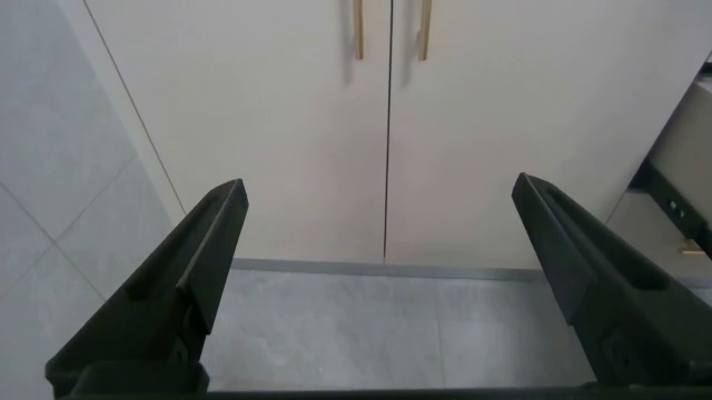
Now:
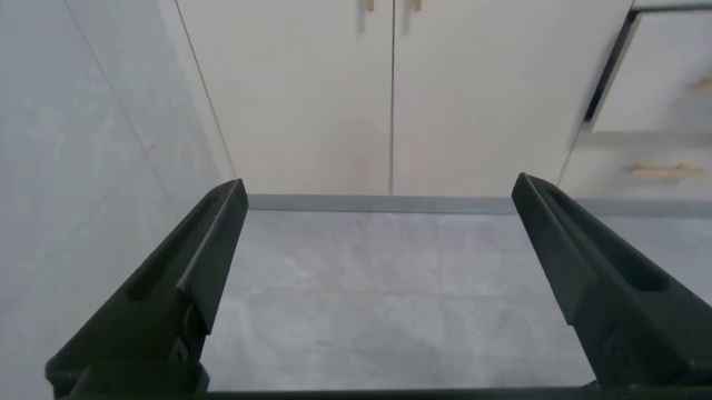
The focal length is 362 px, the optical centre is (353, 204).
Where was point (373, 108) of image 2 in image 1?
[363, 170]
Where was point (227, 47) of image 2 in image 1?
[173, 95]
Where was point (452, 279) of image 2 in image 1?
[457, 372]
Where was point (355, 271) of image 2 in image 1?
[339, 358]
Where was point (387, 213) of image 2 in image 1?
[380, 276]
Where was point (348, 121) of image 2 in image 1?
[332, 184]
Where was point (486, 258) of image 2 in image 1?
[498, 342]
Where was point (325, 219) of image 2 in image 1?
[307, 282]
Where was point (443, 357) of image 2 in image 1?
out of view
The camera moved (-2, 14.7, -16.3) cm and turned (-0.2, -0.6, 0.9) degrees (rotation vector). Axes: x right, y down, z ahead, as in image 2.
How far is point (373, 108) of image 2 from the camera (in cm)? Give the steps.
In image 1: (363, 170)
Lens distortion: small
Corrected for the turn = (363, 170) rotated by (0.2, 0.6, -0.9) degrees = (366, 169)
Disparity in y = 169 - 108 = 61 px
Pixels from centre = 169 - 204 = -35 px
Depth = (focal length * move down - pixels from centre * move ahead) / disparity = (362 * 14.7 - (-35) * (-16.3)) / 61 = (5321.4 - 570.5) / 61 = 4750.9 / 61 = 77.9 cm
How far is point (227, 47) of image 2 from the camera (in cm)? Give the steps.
In image 1: (173, 95)
Lens distortion: small
Corrected for the turn = (173, 95) rotated by (0.2, 0.6, -0.9) degrees = (176, 97)
Disparity in x = 176 - 227 = -51 px
Pixels from centre = 176 - 353 = -177 px
Depth = (focal length * move right - pixels from centre * move ahead) / disparity = (362 * (-2) - (-177) * (-16.3)) / (-51) = (-724 - 2885.1) / (-51) = -3609.1 / (-51) = 70.8 cm
